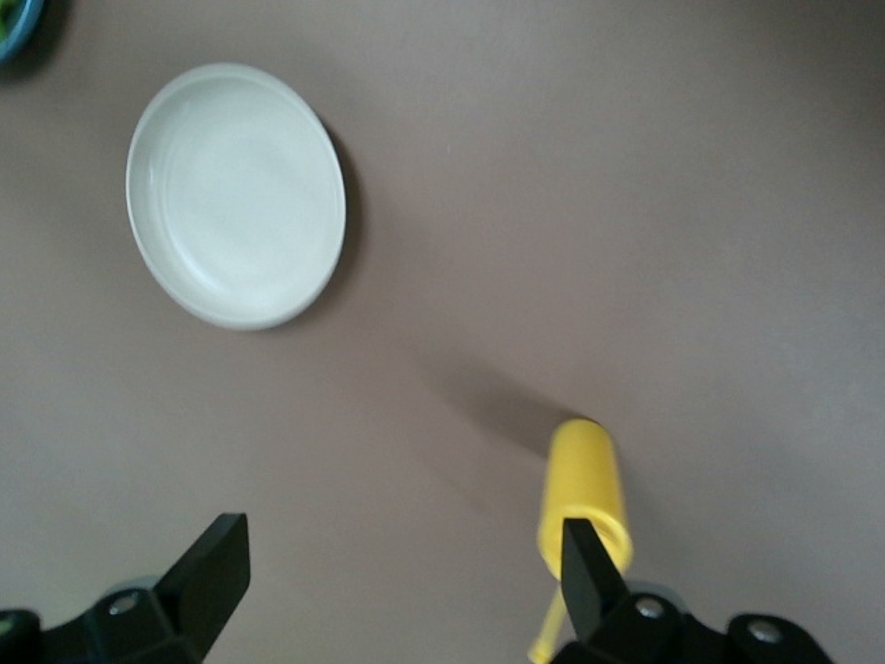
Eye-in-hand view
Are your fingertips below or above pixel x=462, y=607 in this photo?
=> Above
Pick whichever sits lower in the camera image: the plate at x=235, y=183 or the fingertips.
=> The fingertips
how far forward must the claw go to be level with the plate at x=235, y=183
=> About 294 mm
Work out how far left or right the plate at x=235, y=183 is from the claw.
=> 159 mm left
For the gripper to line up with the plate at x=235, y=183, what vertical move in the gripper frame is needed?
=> 151 mm up
